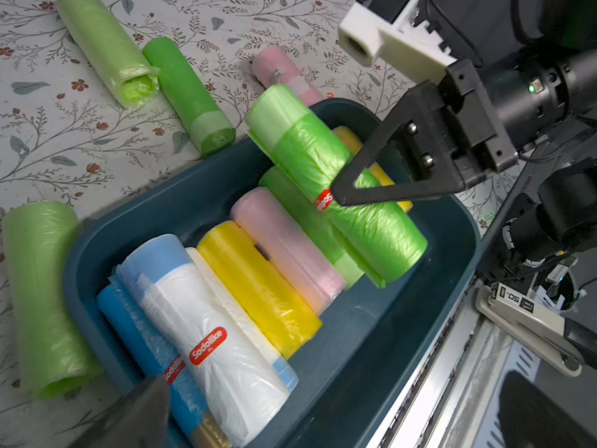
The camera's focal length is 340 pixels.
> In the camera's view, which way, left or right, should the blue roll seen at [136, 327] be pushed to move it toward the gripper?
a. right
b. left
a
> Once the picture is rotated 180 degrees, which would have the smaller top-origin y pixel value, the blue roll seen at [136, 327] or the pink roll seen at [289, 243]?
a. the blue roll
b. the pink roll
a
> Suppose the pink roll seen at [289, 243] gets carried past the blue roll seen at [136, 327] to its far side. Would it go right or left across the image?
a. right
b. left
b
